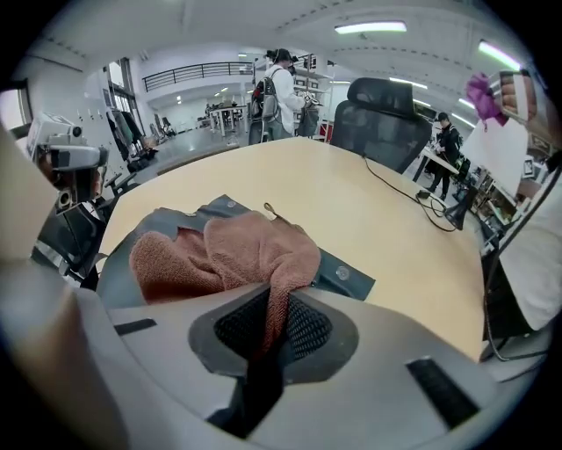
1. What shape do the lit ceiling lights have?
They are long, narrow strips.
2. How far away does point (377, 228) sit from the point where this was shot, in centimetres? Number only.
22.5
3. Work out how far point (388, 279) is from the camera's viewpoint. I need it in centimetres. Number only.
15.5
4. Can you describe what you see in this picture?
A brown cloth lies bunched up on a dark grey sheet on a light wooden table in front of my gripper, with an office chair, people and a bright workshop-like room behind it.
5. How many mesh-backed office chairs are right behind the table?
Just one.
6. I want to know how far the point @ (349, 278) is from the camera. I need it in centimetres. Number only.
14.4
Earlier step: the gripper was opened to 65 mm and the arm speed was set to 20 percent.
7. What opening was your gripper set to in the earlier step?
65 mm
